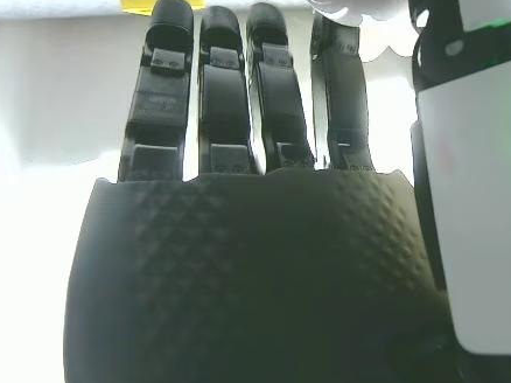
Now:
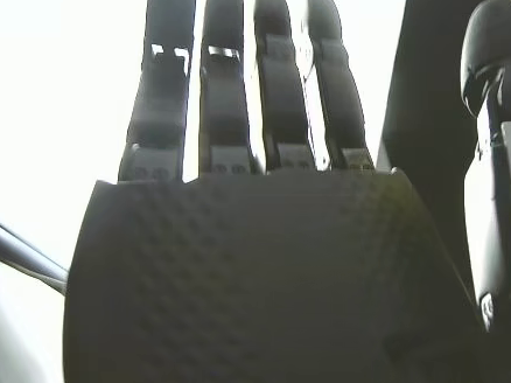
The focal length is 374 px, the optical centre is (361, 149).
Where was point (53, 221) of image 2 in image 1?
out of view
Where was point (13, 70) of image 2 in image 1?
[38, 378]
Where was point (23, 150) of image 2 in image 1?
out of view
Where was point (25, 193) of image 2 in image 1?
out of view
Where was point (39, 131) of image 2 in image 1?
out of view
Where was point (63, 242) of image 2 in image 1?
out of view
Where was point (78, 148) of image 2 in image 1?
out of view
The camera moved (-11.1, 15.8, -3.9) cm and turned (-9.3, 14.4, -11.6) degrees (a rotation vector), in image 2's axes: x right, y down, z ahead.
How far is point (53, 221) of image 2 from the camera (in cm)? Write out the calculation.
In image 1: out of view, so can't triangulate
Depth by eye ≈ 33.8 cm
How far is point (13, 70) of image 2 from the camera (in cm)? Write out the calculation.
In image 1: (38, 378)
Lens distortion: too large to triangulate
Depth by eye ≈ 29.3 cm
